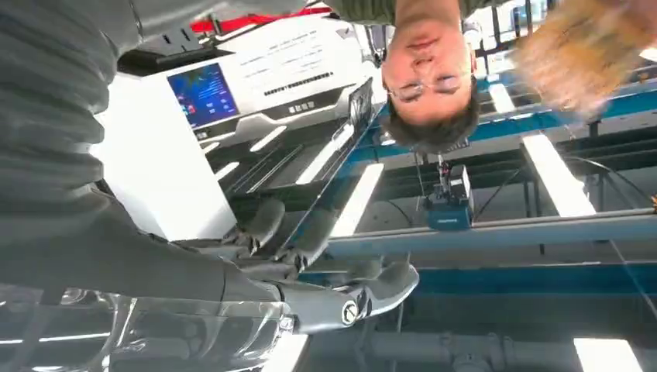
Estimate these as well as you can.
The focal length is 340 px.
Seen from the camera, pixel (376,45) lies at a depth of 1.89m.
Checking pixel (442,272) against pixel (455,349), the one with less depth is pixel (455,349).
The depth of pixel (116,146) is 2.89m.
